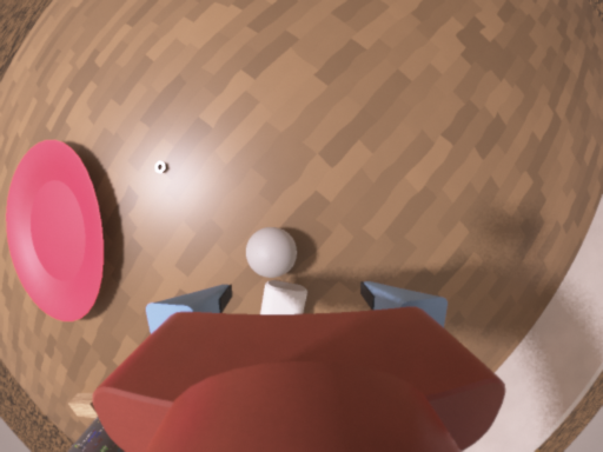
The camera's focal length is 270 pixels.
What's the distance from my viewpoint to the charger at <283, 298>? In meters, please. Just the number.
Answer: 0.212
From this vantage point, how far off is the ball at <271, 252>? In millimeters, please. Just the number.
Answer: 190
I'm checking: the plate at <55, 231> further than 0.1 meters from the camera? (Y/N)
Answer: Y
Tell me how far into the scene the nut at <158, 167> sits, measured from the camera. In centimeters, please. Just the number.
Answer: 21.8
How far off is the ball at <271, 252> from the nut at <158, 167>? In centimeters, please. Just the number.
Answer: 13.4
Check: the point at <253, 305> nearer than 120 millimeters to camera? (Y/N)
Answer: N
